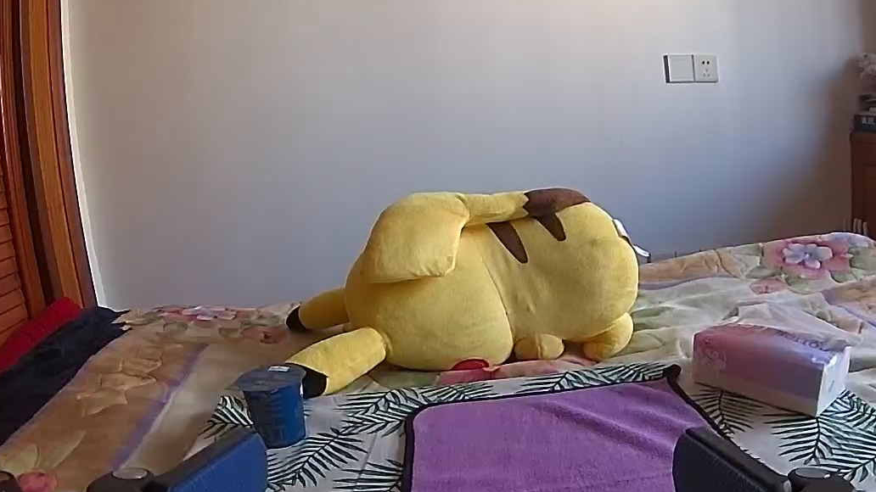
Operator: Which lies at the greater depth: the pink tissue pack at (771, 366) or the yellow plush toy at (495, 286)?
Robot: the yellow plush toy
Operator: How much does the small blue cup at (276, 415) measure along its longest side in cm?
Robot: 7.8 cm
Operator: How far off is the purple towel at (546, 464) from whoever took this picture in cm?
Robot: 50.1 cm
